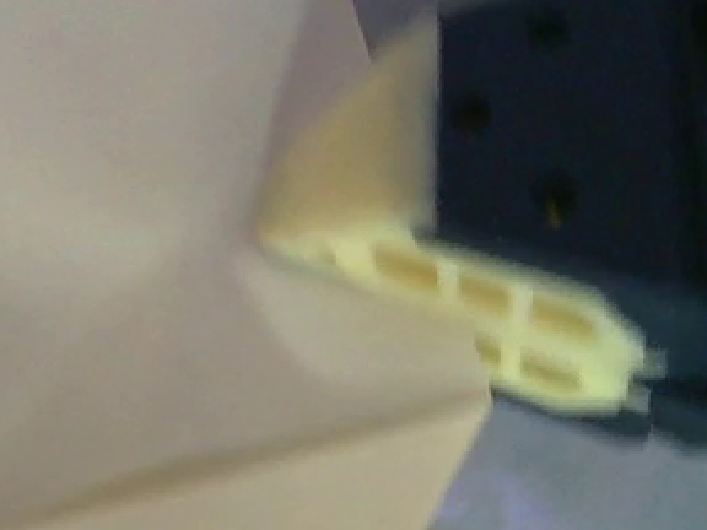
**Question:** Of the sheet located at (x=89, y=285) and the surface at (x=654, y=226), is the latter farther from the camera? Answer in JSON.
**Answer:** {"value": false}

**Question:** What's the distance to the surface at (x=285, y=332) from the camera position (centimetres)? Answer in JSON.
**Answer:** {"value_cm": 15.9}

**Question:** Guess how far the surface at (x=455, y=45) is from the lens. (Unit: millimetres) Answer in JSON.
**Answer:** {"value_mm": 143}

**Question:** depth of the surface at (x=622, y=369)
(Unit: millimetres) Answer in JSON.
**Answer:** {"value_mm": 141}

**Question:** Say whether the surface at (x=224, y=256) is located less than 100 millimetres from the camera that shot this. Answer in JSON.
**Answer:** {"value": false}

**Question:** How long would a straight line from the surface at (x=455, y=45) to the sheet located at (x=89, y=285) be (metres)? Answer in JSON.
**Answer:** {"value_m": 0.067}

